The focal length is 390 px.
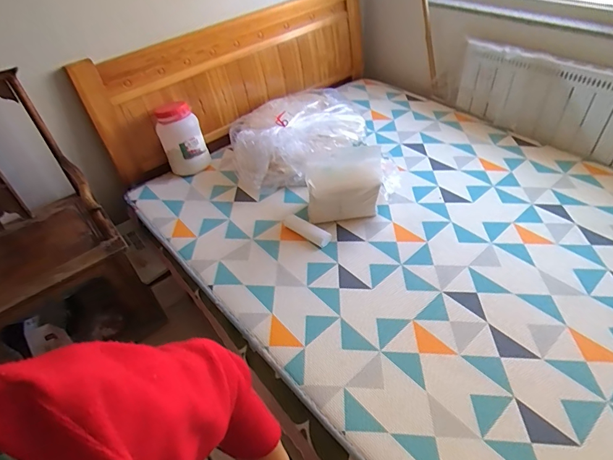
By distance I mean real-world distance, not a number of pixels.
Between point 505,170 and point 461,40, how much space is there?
64.5 cm

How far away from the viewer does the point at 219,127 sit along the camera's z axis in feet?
6.185

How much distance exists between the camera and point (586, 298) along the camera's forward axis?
1.098m

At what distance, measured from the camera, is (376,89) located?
6.861 ft

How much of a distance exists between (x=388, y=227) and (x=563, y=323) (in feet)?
1.888

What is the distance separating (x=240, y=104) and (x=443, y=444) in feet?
5.207

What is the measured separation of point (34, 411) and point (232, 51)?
1725 mm

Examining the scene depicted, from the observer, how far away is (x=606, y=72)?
1.444m

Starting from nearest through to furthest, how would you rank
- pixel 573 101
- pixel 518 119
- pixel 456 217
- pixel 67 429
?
pixel 67 429 < pixel 456 217 < pixel 573 101 < pixel 518 119

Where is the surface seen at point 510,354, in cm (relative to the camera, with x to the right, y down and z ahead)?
(52.6, 32.0, 101.2)

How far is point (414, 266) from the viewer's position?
1252 mm

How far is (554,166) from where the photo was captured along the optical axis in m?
1.564

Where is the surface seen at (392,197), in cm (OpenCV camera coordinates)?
(31.1, -11.8, 142.8)

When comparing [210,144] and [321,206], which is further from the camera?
[210,144]

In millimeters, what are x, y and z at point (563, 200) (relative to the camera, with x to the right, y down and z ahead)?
(917, -105, 1400)

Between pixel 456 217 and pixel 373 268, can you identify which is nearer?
pixel 373 268

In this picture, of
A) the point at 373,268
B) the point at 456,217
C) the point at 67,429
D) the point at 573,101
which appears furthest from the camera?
the point at 573,101

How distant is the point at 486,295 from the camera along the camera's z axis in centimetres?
114.5

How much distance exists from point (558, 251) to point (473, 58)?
0.975 meters

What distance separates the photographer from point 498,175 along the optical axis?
1.532 metres

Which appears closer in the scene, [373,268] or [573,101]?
[373,268]

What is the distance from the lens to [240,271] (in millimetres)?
1298

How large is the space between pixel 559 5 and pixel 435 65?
514mm
